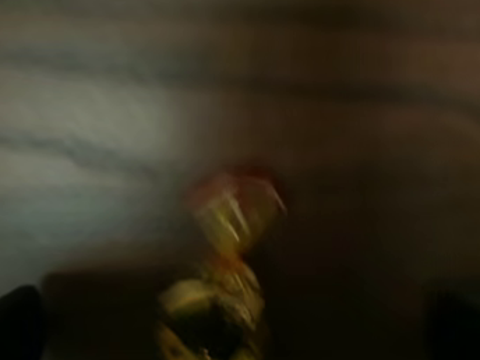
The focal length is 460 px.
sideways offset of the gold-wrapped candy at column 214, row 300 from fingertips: 0.5 cm left
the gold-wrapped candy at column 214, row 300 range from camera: 8.8 cm
